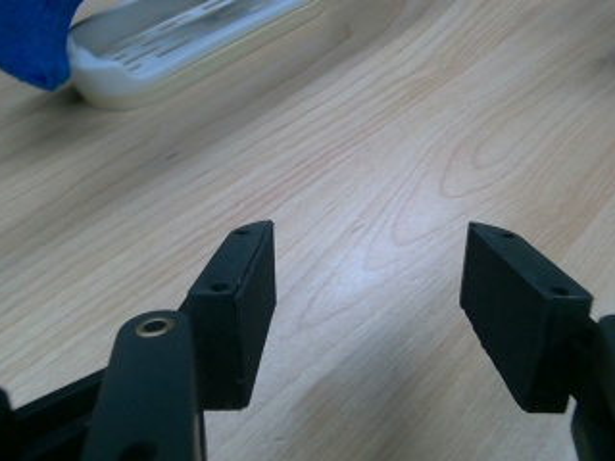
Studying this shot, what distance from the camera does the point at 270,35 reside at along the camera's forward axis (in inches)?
9.70

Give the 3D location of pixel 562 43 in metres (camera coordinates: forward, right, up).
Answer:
(0.215, 0.137, 0.101)

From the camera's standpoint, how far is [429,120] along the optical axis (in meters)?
0.19

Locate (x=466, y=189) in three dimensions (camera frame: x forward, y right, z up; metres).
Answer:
(0.163, 0.063, 0.016)

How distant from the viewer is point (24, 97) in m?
0.24

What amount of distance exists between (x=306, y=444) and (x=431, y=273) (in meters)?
0.07

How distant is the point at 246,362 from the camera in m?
0.08

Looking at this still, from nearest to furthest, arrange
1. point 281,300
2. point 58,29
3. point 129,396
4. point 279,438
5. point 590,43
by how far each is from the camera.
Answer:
point 129,396 → point 279,438 → point 281,300 → point 58,29 → point 590,43

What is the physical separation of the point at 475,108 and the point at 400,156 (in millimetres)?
49

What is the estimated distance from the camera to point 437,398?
11.8 cm

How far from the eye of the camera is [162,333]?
6.7 cm

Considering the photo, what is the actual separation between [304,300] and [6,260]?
12.2 centimetres

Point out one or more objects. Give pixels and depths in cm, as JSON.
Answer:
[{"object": "shared white rack", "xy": [173, 43], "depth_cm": 24.0}]

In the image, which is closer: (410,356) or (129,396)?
(129,396)

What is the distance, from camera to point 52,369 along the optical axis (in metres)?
0.14

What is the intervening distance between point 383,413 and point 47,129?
21.5 cm

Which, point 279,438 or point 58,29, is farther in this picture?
point 58,29

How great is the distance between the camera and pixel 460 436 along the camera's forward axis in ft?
0.37
